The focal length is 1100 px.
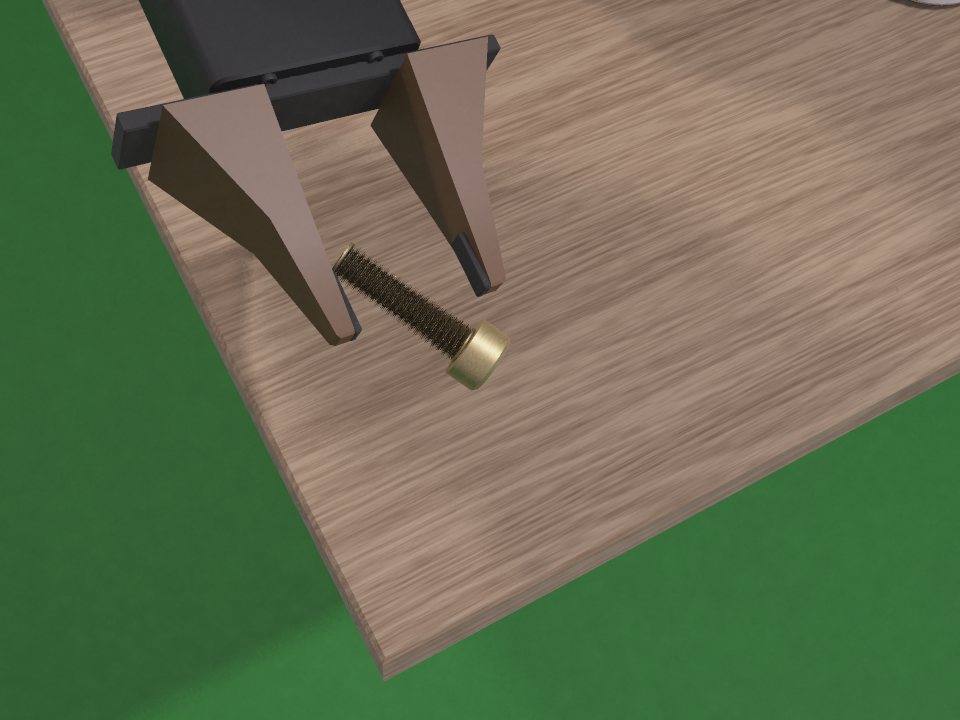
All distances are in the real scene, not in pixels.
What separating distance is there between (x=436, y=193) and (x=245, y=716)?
97.0 centimetres

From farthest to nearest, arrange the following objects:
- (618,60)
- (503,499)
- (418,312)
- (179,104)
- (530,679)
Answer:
(530,679) > (618,60) > (503,499) > (418,312) > (179,104)

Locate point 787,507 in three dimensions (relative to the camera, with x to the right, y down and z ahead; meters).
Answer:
(0.368, 0.177, 1.318)

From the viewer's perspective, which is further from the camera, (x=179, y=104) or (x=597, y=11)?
(x=597, y=11)

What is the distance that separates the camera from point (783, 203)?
496 millimetres

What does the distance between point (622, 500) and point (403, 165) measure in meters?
0.162

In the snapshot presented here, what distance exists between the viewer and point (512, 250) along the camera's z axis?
18.69 inches

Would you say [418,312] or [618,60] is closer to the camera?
[418,312]

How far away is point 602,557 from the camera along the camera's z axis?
428mm

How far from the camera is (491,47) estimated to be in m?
0.339

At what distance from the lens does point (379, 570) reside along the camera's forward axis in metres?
0.403

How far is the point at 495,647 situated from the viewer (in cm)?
121.7

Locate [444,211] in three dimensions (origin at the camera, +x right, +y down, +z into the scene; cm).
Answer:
(-1.1, -4.4, 32.6)

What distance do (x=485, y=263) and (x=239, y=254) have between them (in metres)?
0.182

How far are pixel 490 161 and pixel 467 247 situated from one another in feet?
0.618

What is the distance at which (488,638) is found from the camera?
4.006 ft

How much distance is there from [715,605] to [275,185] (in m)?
1.067

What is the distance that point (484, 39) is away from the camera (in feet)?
1.075

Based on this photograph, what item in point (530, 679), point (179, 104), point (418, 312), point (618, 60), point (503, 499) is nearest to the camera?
point (179, 104)

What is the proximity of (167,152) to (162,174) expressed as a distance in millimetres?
12

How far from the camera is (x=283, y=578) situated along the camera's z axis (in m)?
1.239

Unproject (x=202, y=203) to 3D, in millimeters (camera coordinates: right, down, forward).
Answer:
(-77, -43, 305)
